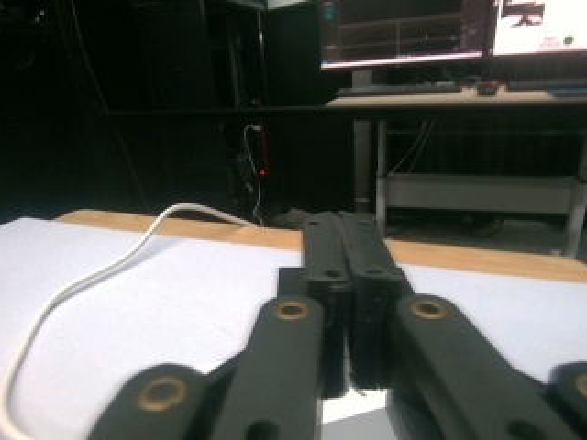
Prompt: From this vantage point, how far off is pixel column 378, row 191?
(1) 41.2 inches
(2) 73.6 inches
Response: (2)

Prompt: Which one is deeper in the image, pixel column 11, row 43 or pixel column 147, row 340?
(1) pixel column 11, row 43
(2) pixel column 147, row 340
Response: (1)

Prompt: Need the farther of pixel column 37, row 356 and pixel column 79, row 121 from the camera.
(1) pixel column 79, row 121
(2) pixel column 37, row 356
Response: (1)

